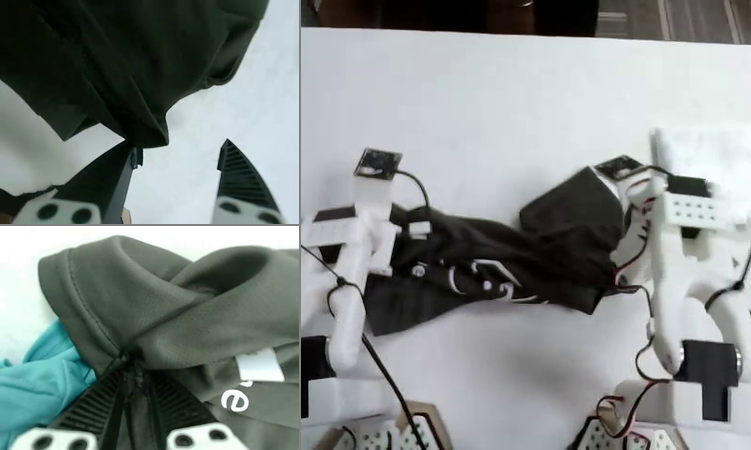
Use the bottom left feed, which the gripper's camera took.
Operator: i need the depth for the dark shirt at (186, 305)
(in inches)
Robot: about 4.2 in
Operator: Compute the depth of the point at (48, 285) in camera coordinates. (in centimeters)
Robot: about 12.9 cm
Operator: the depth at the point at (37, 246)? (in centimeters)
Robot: about 13.3 cm
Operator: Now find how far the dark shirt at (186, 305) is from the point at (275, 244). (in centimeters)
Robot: about 7.4 cm
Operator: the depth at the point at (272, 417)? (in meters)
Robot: about 0.131 m
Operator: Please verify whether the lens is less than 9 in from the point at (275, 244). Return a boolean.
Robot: true
